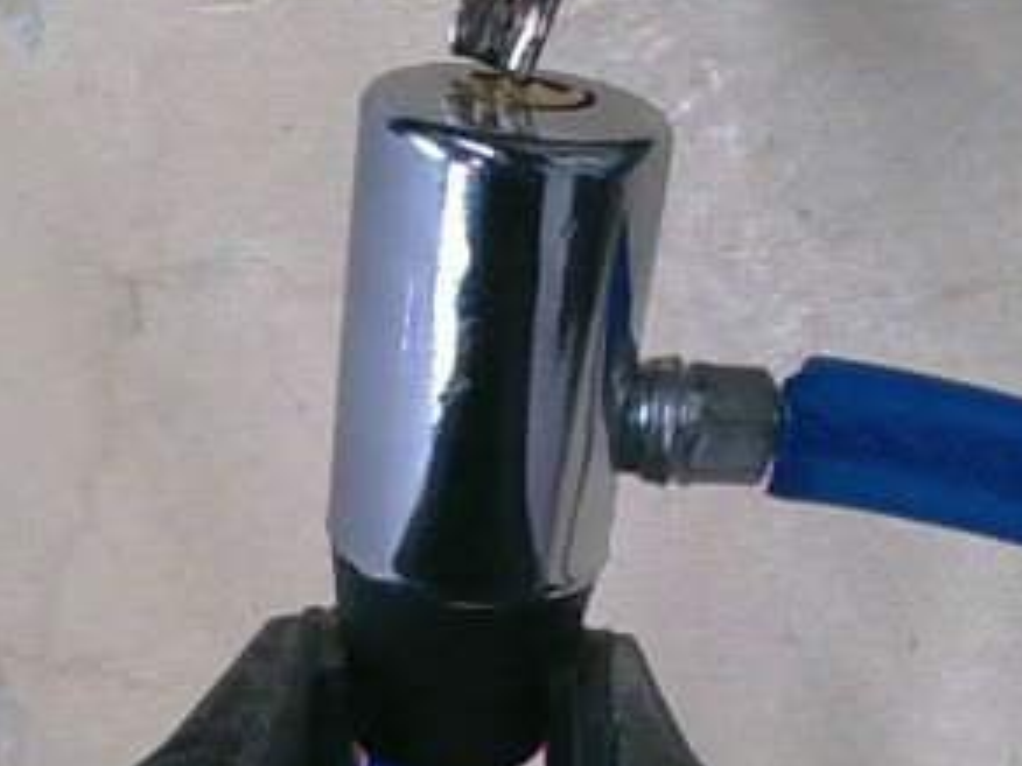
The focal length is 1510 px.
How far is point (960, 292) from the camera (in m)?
0.215
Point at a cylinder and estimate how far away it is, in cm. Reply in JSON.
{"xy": [505, 162], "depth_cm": 10.9}
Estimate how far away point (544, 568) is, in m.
0.123
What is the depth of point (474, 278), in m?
0.112
